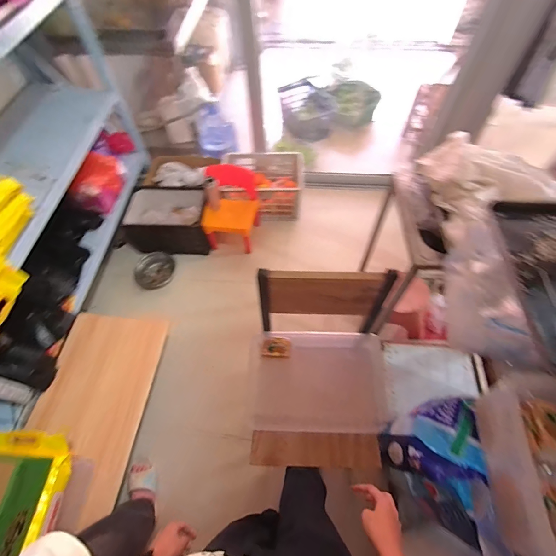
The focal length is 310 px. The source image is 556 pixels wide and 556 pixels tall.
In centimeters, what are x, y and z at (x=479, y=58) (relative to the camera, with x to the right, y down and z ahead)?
(88.4, -95.8, 137.2)

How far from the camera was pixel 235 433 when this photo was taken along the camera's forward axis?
1282mm

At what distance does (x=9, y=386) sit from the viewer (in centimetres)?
106.3

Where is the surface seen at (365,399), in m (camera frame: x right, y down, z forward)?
(0.274, 0.379, 0.944)

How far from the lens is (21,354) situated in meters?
1.14

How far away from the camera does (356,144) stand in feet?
7.20

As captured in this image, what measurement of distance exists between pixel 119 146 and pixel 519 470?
6.520 feet

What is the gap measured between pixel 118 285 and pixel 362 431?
1.39 meters

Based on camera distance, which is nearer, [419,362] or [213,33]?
[419,362]

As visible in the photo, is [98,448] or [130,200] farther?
[130,200]

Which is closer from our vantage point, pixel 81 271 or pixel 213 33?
pixel 81 271

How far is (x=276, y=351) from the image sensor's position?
92.8 centimetres

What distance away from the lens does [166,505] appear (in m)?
1.18

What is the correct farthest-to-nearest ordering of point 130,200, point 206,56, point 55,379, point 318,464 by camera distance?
point 206,56 > point 130,200 > point 55,379 > point 318,464

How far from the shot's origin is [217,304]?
5.699ft

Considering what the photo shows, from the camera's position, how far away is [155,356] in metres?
1.23

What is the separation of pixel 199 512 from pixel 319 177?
1.67 metres

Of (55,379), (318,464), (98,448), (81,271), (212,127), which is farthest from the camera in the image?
(212,127)

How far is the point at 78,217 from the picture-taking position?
1.45m

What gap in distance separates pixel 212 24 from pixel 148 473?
2.63m

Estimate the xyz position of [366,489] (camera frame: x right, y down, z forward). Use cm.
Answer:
(17.0, 40.4, 57.4)

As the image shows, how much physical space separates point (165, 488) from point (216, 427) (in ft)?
0.94

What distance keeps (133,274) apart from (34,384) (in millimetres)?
687
